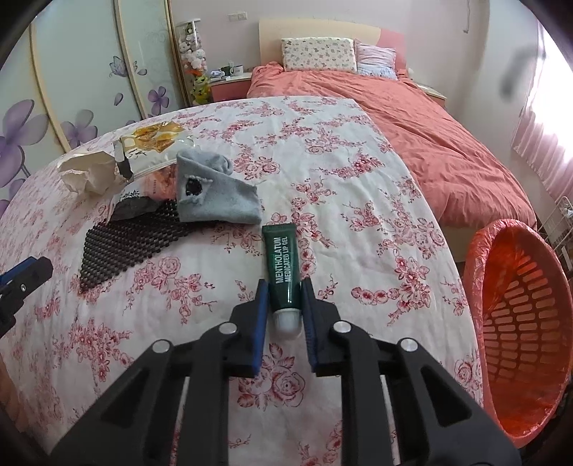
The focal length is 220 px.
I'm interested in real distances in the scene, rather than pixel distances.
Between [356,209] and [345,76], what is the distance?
6.286 feet

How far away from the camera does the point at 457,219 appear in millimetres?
543

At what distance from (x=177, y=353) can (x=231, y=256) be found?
87 millimetres

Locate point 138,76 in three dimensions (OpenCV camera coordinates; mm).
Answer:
(-1146, -1236, 1090)

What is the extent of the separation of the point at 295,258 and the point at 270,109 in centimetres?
27.8

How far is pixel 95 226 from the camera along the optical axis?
17.1cm

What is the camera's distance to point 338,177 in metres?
0.20

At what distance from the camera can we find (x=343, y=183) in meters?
0.19

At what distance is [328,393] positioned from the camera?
0.09m

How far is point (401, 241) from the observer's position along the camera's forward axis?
151 millimetres

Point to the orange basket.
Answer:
[519, 323]

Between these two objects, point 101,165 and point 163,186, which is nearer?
point 163,186

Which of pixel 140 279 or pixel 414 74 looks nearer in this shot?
pixel 140 279

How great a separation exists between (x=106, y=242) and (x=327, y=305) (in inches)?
7.84

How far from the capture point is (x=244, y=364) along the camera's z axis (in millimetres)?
63

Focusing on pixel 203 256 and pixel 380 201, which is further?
pixel 380 201

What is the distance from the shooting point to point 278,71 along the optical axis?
150.3 centimetres

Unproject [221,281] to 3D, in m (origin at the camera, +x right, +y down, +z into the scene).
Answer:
(-0.041, 0.031, 0.136)
